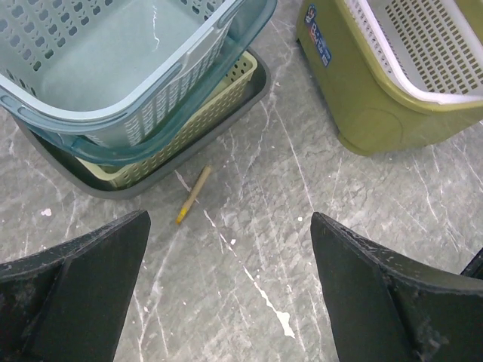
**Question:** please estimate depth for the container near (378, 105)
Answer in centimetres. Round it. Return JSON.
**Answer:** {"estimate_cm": 42}

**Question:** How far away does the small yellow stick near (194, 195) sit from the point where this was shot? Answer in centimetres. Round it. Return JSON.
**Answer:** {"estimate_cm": 44}

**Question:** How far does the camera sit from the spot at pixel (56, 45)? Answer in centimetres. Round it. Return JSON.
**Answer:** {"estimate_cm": 37}

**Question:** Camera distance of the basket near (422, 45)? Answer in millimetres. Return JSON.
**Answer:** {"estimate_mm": 553}

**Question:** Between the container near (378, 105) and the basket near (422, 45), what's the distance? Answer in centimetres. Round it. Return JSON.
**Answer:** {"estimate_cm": 25}

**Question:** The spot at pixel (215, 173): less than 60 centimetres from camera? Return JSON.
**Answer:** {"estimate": true}

